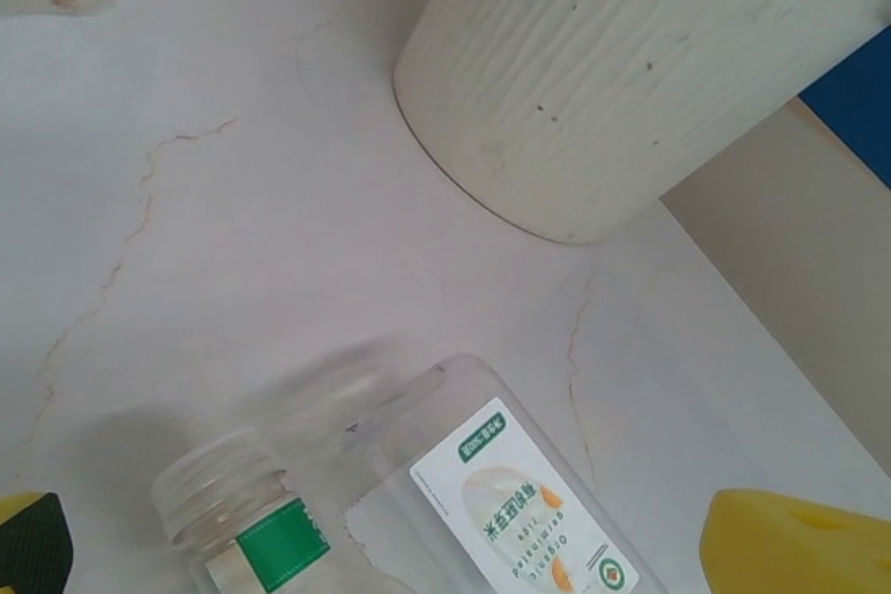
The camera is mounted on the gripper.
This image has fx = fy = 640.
One statement says the cream-white bin at [632, 44] is right of the image centre; another says it is left. Which should be accepted, the second or the first? the first
To push the cream-white bin at [632, 44] off the farther of the photo's left and right edges, which side of it do I poke, right or left? right
